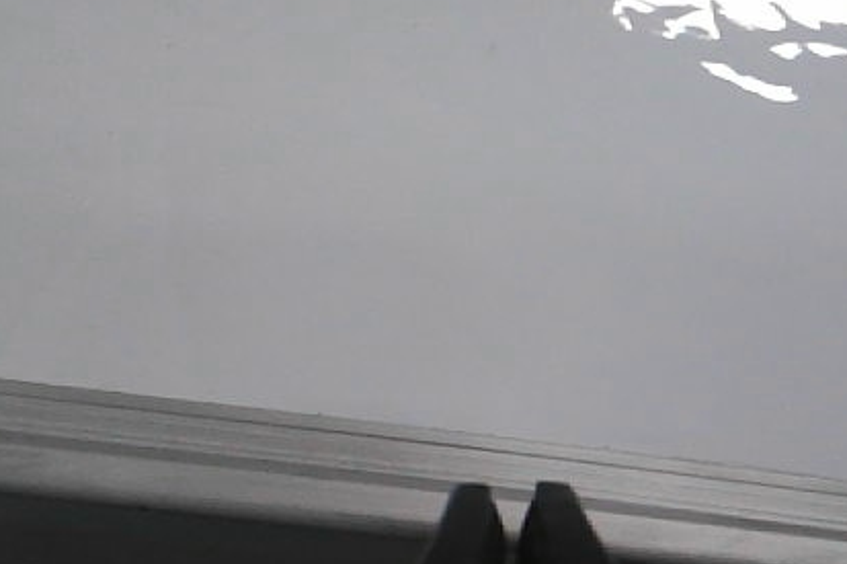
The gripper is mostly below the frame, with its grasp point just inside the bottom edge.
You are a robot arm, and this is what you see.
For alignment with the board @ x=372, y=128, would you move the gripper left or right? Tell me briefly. That's left.
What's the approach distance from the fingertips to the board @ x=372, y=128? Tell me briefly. Around 108 millimetres to go.
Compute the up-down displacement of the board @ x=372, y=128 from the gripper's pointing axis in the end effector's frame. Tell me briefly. Moving 26 millimetres up aligns it.
